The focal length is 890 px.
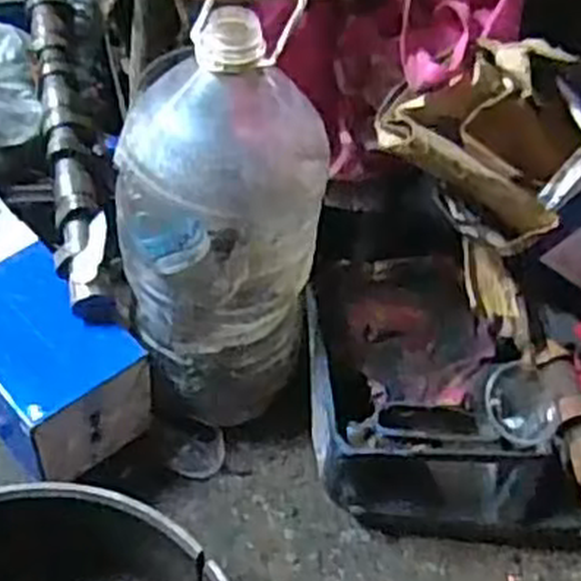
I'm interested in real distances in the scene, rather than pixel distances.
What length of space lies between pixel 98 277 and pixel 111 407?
0.394 feet

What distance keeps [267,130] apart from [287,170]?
0.03m

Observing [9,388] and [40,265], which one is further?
[40,265]

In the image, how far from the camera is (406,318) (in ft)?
2.69

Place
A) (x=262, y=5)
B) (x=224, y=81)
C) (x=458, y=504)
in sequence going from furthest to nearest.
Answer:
(x=458, y=504), (x=262, y=5), (x=224, y=81)

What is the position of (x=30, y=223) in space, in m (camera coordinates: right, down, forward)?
(-0.261, -0.067, 0.877)

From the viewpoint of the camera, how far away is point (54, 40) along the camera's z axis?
989mm

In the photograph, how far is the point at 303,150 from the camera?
2.210ft

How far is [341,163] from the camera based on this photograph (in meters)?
0.81

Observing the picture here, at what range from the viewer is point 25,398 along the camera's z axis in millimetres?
753

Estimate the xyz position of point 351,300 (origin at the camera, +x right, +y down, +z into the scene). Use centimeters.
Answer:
(5.7, 0.9, 84.2)

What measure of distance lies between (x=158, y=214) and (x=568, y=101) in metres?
0.35

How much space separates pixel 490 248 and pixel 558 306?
0.10m

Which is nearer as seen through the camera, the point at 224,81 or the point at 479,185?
the point at 224,81

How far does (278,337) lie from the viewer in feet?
2.69

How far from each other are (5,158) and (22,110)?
0.06 meters

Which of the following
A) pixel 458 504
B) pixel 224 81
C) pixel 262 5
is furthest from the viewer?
pixel 458 504

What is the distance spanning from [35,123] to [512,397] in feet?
1.81

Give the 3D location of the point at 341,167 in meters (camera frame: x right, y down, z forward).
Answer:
(0.046, -0.111, 0.806)

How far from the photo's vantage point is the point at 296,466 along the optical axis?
865 millimetres

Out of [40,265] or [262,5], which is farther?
[40,265]

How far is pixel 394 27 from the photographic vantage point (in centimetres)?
74.6

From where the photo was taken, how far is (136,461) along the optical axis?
849mm
